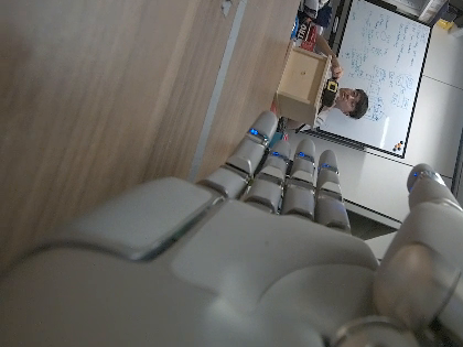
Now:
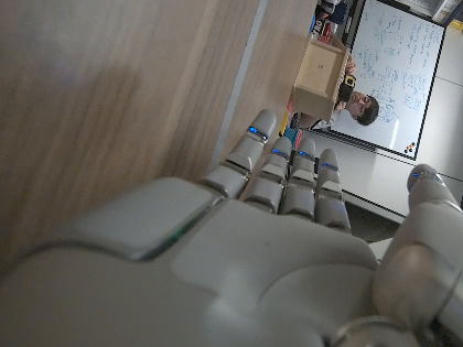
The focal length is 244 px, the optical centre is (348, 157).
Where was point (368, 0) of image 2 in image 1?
[355, 0]
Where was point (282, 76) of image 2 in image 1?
[264, 83]
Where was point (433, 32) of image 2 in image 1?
[420, 32]
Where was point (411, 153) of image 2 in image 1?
[400, 152]
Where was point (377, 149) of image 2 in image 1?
[366, 148]
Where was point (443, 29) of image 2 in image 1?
[430, 28]
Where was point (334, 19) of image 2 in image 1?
[319, 22]
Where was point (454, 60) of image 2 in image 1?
[441, 58]
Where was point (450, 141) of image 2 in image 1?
[437, 139]
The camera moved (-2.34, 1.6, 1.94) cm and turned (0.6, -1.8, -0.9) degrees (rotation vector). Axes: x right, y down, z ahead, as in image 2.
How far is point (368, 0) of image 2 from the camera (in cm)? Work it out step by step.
Same point in image 1: (355, 0)
Lens distortion: small, but non-square pixels can throw off triangulation
Estimated depth ≈ 209.8 cm
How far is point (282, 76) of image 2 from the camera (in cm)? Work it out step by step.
Same point in image 1: (264, 83)
Lens distortion: small, but non-square pixels can throw off triangulation
Estimated depth ≈ 40.8 cm
